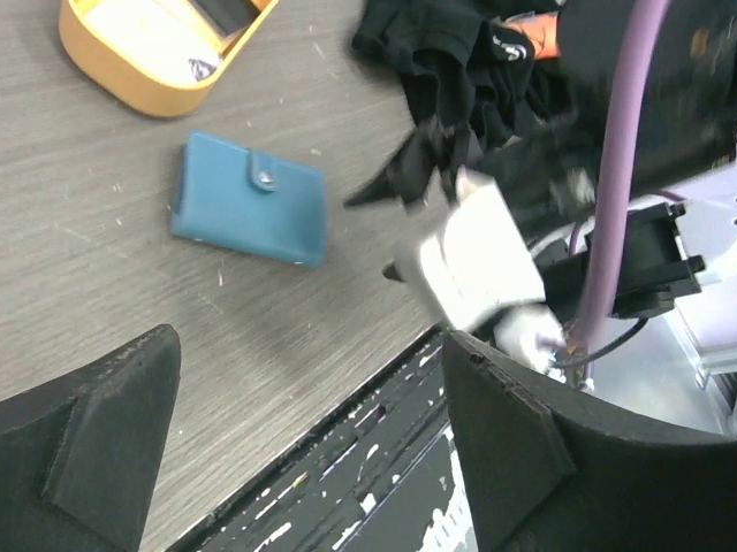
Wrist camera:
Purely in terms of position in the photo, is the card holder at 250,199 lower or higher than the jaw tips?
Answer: higher
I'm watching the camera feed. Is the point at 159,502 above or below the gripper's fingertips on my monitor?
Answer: below
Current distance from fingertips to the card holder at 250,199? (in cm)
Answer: 19.7 centimeters
